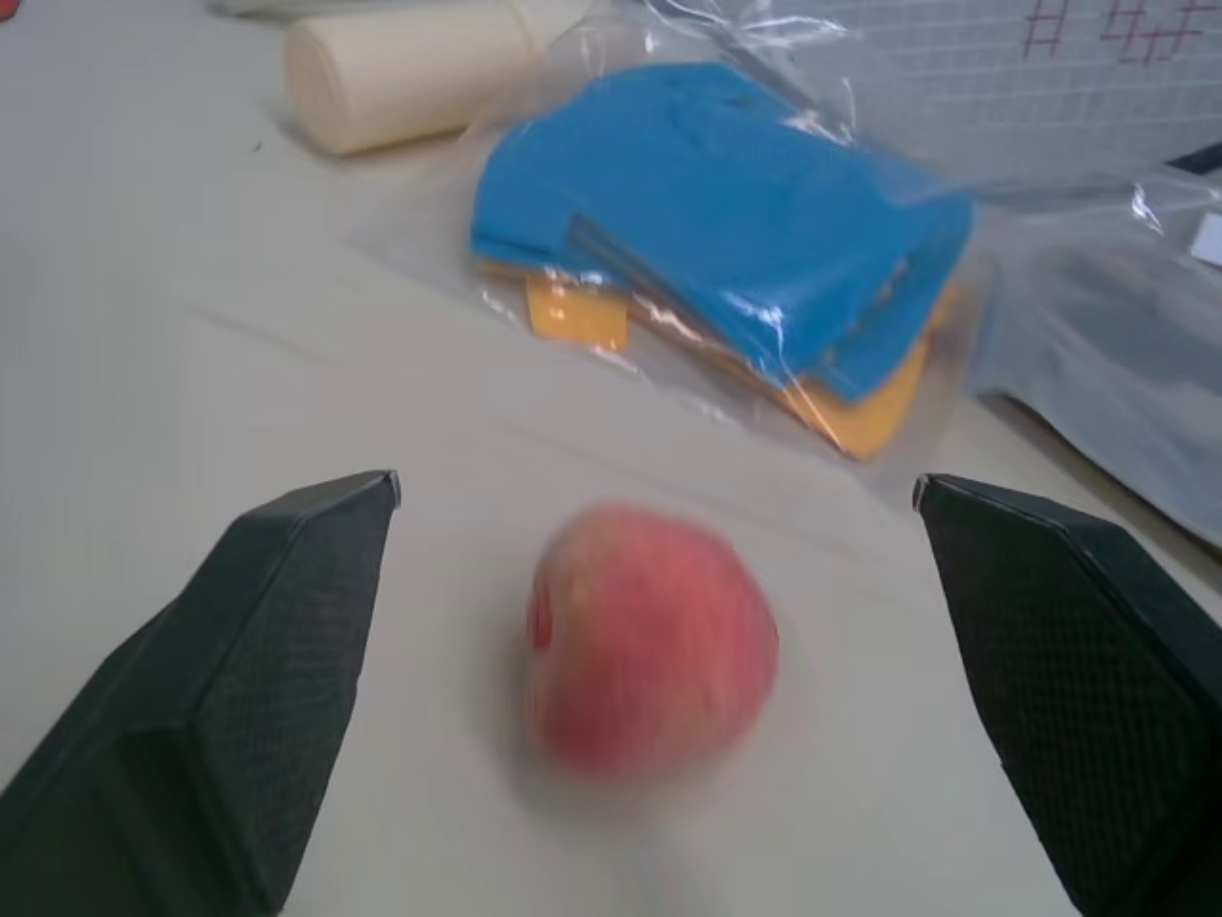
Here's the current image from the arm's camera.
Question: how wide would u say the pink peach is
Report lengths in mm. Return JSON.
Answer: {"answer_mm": 52}

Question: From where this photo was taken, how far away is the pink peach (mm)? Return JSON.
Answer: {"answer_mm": 138}

